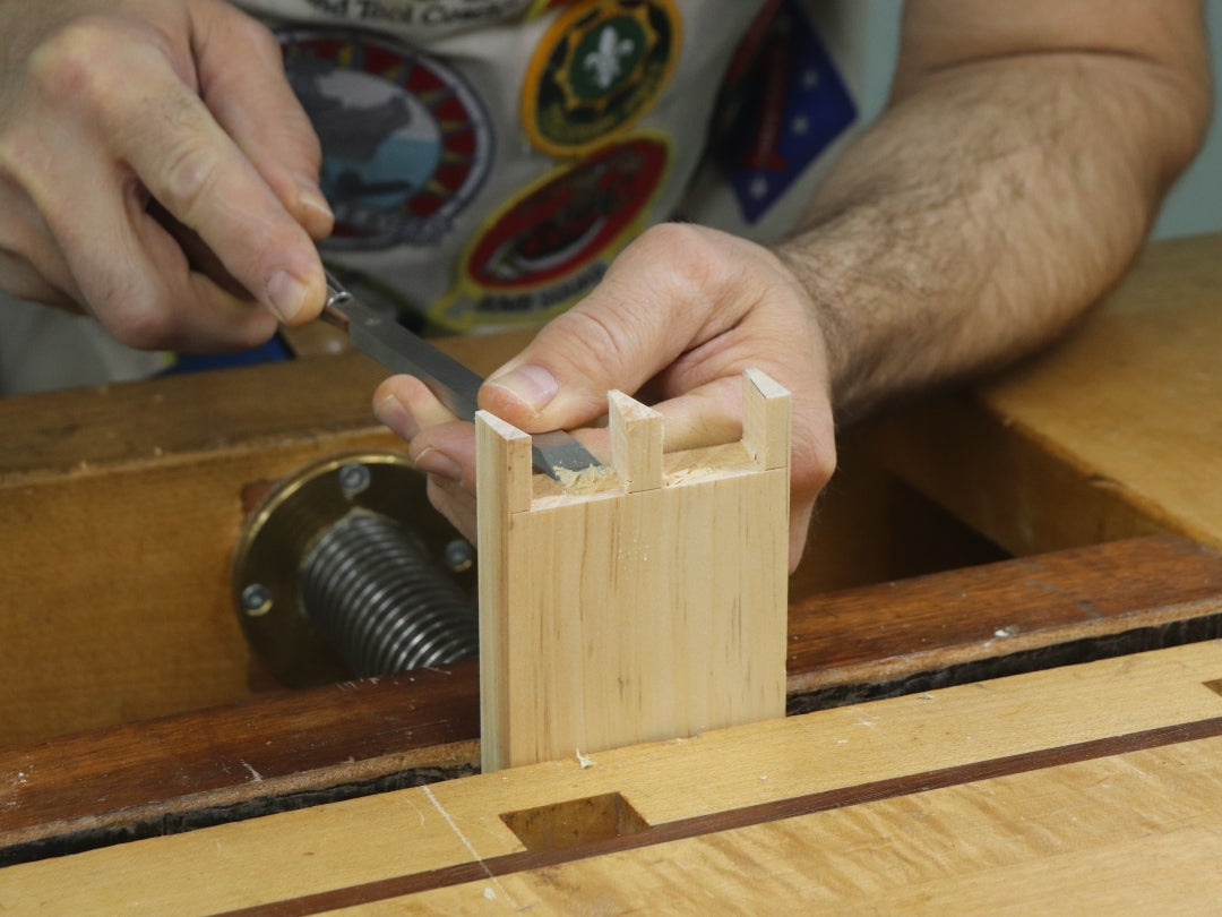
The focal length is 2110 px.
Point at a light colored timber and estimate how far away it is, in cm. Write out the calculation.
Position in the image: (630, 586)
Edges: (484, 766), (789, 400)
Apparent size = √((789 - 484)² + (766 - 400)²) = 476 px
Actual size ≈ 11.6 cm
Distance from the camera = focal length × actual size / apparent size = 2110 × 11.6 / 476 = 51.4 cm
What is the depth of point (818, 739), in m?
0.526
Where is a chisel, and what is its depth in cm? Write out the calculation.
Position in the image: (437, 373)
Edges: (326, 297), (583, 469)
Apparent size = √((583 - 326)² + (469 - 297)²) = 309 px
Actual size ≈ 8.7 cm
Distance from the camera = focal length × actual size / apparent size = 2110 × 8.7 / 309 = 59.4 cm
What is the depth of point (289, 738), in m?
0.534
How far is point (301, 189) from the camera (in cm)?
70.8
